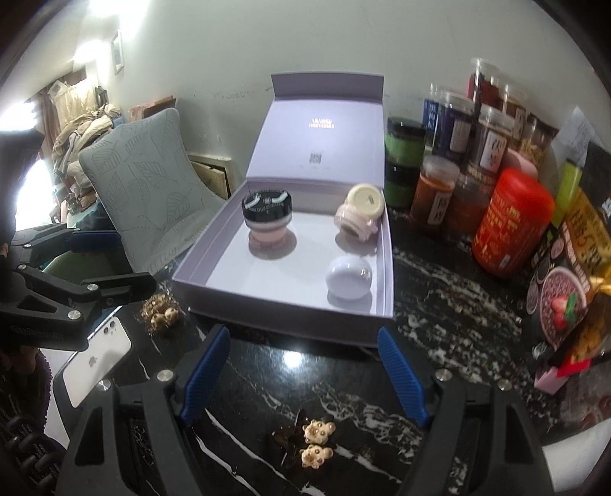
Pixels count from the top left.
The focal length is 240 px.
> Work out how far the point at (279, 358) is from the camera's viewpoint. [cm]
22.7 cm
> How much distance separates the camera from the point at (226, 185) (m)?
0.933 m
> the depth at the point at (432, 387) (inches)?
2.6 in
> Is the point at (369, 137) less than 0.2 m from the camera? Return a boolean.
False
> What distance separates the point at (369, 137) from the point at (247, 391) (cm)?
41.4 cm
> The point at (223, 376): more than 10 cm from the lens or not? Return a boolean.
True
